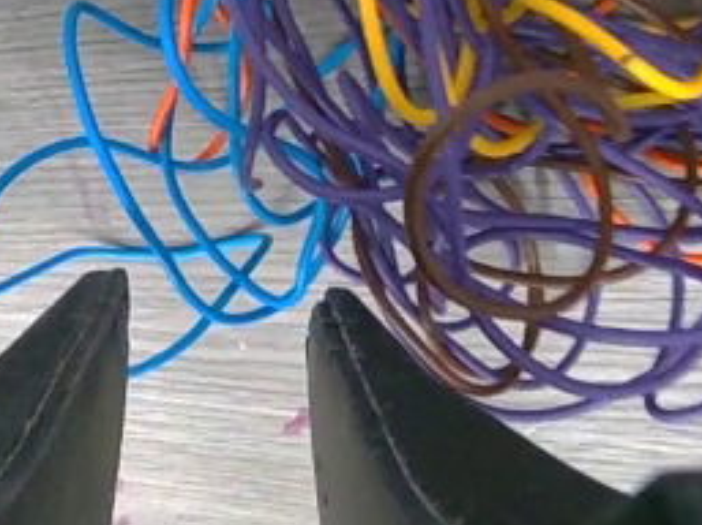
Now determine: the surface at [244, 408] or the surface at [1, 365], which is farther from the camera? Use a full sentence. Of the pair the surface at [244, 408] and the surface at [1, 365], the one farther out is the surface at [244, 408].
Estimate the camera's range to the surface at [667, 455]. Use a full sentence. Judging by eye, the surface at [667, 455] is 210 millimeters from the camera.
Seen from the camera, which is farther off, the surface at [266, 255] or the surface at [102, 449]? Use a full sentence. Of the surface at [266, 255] and the surface at [102, 449], the one with the larger depth is the surface at [266, 255].
